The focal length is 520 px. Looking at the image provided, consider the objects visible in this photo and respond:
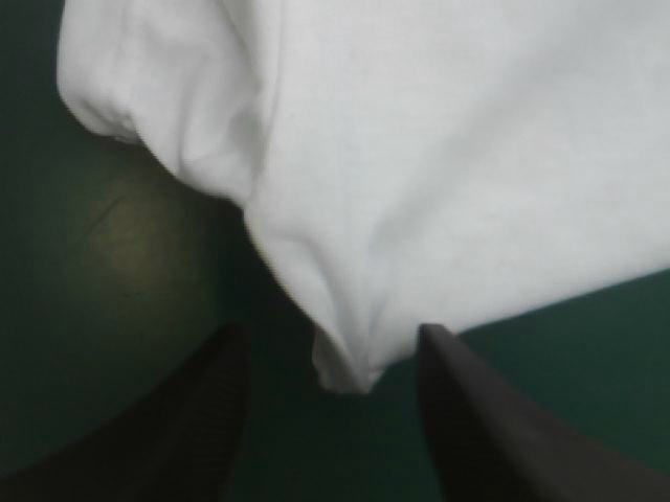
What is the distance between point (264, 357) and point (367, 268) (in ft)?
0.150

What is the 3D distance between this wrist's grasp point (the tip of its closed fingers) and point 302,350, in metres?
0.032

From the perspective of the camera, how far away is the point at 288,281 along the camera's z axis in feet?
0.371

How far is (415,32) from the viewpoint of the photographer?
5.20 inches

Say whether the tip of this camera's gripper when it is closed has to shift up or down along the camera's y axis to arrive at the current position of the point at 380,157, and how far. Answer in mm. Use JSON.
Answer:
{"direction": "up", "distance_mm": 49}

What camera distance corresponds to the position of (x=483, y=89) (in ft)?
0.440

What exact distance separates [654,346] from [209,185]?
13.1 centimetres

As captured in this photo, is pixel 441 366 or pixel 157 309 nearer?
pixel 441 366

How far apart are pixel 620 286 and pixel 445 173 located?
6.0 cm

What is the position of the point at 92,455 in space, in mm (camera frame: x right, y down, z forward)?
(-31, 30, 68)

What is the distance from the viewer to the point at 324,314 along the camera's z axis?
0.119 meters

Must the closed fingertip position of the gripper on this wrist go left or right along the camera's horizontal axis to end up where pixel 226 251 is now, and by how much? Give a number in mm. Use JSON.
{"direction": "left", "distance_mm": 31}

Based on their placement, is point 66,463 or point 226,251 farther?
point 226,251

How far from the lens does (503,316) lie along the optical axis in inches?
5.64

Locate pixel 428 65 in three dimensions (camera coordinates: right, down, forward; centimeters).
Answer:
(2.5, -4.1, 13.3)

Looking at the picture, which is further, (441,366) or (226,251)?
(226,251)

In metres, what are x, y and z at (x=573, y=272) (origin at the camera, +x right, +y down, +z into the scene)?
(0.066, 0.013, 0.141)

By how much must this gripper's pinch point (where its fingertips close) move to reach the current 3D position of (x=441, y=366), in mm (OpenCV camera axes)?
(20, -4, -19)

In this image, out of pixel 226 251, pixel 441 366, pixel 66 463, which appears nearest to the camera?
pixel 66 463

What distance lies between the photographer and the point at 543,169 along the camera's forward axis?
0.459 feet

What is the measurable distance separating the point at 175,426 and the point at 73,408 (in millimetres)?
97

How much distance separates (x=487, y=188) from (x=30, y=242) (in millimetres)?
128

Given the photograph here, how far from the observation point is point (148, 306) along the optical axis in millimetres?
151

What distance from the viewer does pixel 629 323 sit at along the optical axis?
147 mm

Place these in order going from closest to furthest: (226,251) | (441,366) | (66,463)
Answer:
(66,463) < (441,366) < (226,251)

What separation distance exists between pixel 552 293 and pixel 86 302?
131 mm

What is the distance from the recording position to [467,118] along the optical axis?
135 mm
